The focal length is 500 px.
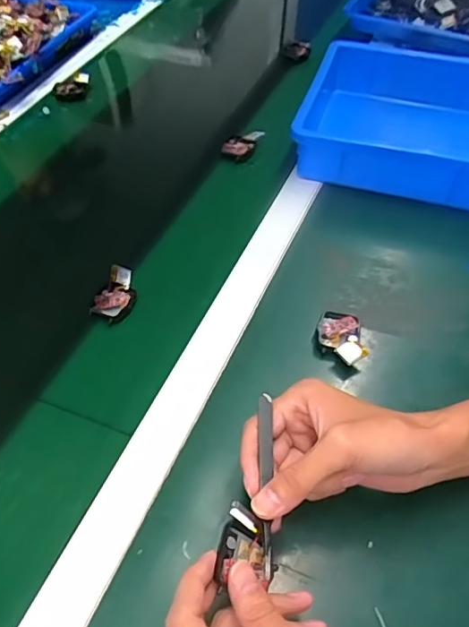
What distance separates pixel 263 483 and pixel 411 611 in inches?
5.20

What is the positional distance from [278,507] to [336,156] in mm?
435

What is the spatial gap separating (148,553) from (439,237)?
0.46 meters

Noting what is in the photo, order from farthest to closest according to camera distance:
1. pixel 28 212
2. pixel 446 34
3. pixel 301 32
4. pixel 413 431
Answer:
pixel 301 32, pixel 28 212, pixel 446 34, pixel 413 431

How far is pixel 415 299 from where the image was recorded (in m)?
0.51

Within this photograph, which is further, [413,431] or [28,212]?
[28,212]

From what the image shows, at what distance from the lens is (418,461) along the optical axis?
312 millimetres

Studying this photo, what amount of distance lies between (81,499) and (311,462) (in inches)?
7.47

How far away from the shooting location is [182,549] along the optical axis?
33.2 centimetres

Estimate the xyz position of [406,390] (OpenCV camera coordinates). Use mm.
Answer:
(149, 71, 441)

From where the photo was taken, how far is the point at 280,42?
180.7cm

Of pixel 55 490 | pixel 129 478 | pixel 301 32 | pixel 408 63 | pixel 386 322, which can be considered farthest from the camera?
pixel 301 32

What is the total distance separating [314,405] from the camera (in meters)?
0.33

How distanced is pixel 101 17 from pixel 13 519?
0.97 metres

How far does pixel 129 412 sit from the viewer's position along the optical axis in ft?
1.36

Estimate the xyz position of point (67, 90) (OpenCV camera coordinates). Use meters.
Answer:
(-0.250, -0.320, 0.780)

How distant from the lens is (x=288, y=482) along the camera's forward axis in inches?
11.45

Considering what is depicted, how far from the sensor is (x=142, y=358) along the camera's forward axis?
1.487ft

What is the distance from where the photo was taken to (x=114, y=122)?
8.617 feet

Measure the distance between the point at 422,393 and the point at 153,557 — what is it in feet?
0.87

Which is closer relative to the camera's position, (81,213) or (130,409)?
(130,409)

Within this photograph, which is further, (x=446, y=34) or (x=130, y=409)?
(x=446, y=34)

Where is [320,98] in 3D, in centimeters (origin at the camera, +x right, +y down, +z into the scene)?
(12.1, -30.1, 79.1)
